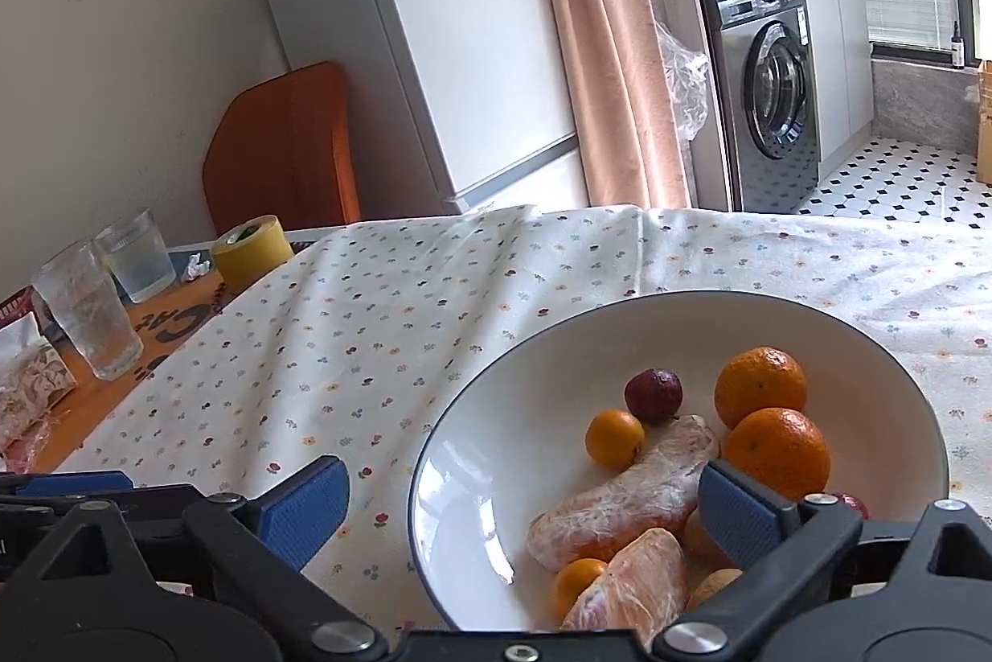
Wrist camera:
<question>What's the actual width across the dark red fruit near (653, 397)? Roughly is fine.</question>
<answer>3 centimetres</answer>
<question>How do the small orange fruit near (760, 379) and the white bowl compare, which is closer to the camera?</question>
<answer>the small orange fruit</answer>
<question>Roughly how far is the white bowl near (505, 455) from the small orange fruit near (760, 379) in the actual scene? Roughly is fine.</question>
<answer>12 centimetres</answer>
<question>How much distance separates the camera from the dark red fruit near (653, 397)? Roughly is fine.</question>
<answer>26 centimetres</answer>
